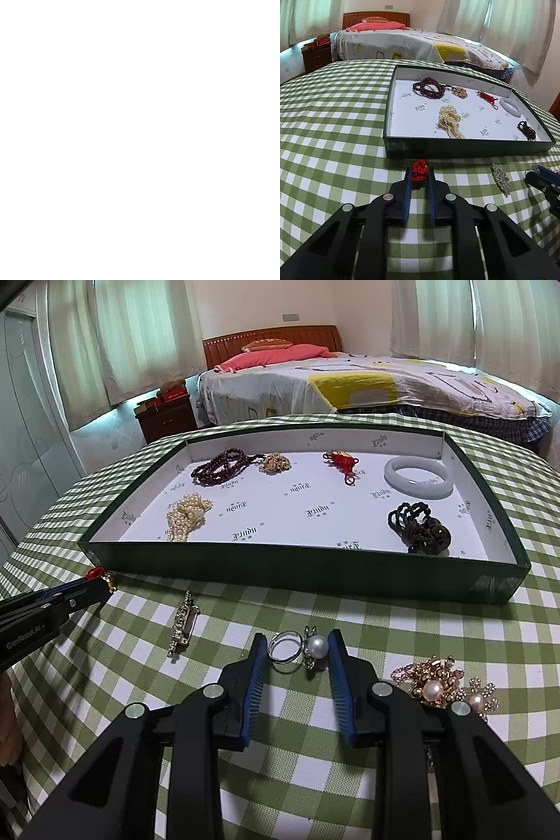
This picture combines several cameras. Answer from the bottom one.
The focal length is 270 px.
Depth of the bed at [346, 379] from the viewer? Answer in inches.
Around 17.8in.
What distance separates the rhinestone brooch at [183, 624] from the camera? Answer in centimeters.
The rhinestone brooch at [183, 624] sits about 14.0cm away.
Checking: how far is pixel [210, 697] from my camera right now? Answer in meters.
It's about 0.069m away.
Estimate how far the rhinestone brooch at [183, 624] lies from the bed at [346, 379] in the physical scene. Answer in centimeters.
It's about 55.8cm.
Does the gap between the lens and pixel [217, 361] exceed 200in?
No.
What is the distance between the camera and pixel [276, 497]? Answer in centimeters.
Depth: 22.7cm.
